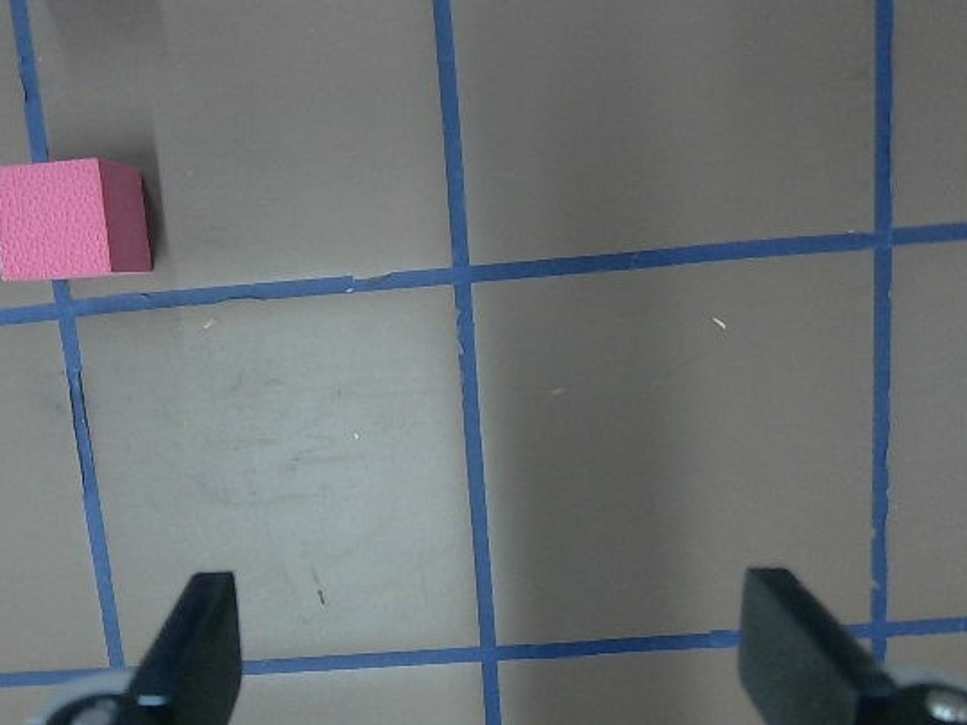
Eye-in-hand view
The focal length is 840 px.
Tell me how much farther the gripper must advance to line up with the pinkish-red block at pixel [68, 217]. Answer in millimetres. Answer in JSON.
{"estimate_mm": 295}
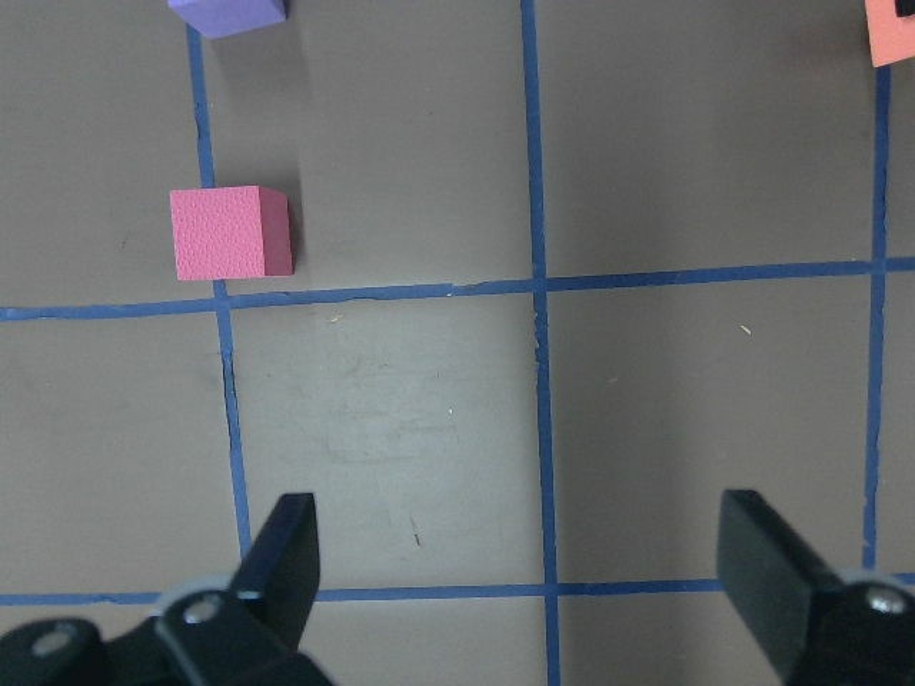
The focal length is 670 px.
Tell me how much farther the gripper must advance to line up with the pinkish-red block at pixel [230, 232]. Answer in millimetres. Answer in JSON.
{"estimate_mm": 295}
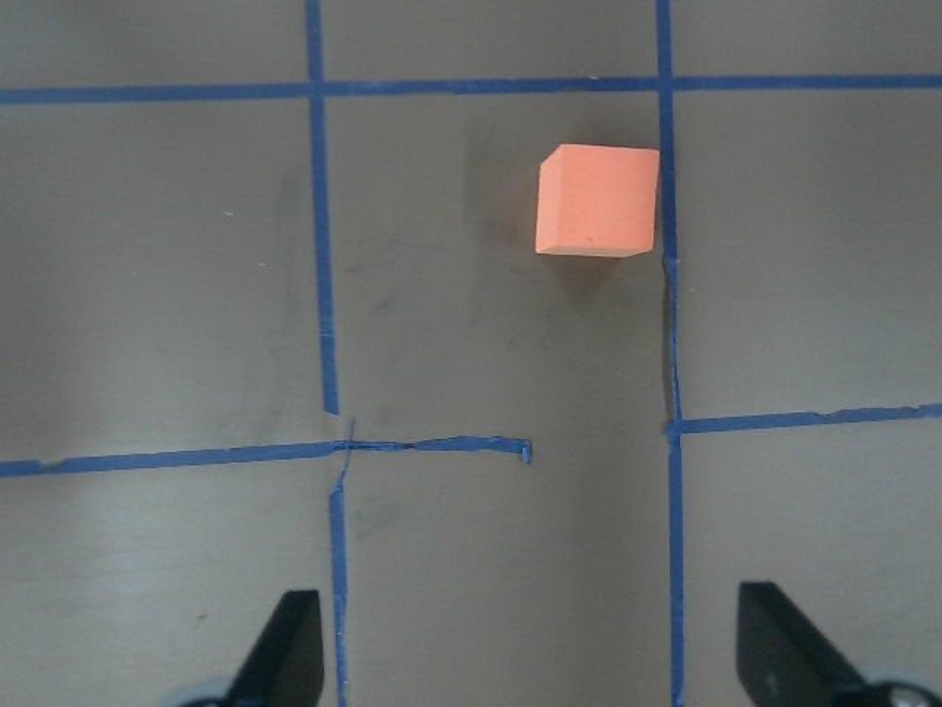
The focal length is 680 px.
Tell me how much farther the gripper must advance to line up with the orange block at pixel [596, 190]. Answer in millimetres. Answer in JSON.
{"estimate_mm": 261}
